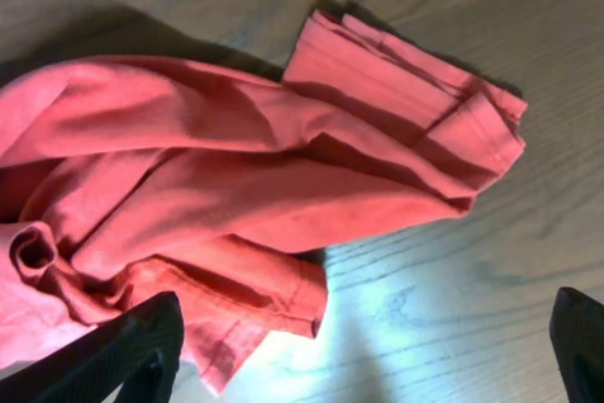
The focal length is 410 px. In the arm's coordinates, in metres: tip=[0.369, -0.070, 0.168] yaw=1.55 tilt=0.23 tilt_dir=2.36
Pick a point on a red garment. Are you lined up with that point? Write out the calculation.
Red garment: at (162, 170)
Spot straight below the gripper: (323, 167)
Error right in the picture ≈ -0.085 m
Error up in the picture ≈ 0.003 m
Picture right, in the arm's axes = (cos(yaw), sin(yaw)) = (cos(1.55), sin(1.55)) = (0.021, 1.000)
Picture up, in the arm's axes = (-sin(yaw), cos(yaw)) = (-1.000, 0.021)
Move = error right * picture right + error up * picture up = -0.085 * (0.021, 1.000) + 0.003 * (-1.000, 0.021) = (-0.005, -0.085) m
Goal = tip + move = (0.369, -0.070) + (-0.005, -0.085) = (0.364, -0.155) m
Distance to move = sqrt((-0.005)^2 + (-0.085)^2) = 0.085 m
Lined up (within 0.02 m)? 0.085 >= 0.02, so no
